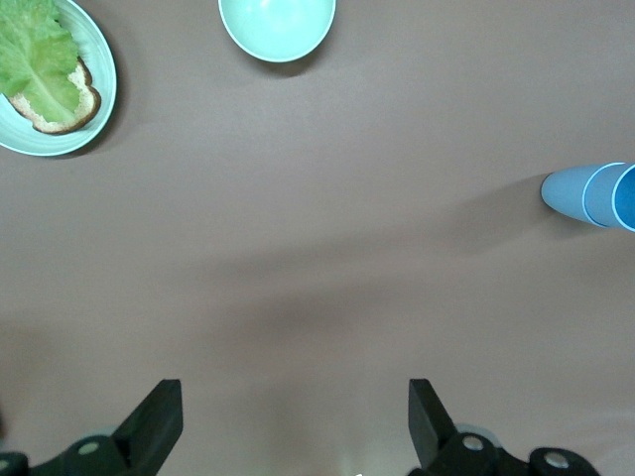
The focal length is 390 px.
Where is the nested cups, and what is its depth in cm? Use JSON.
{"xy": [596, 193], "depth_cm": 43.9}
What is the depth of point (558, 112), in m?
0.535
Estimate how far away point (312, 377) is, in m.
0.602
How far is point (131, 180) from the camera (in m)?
0.526
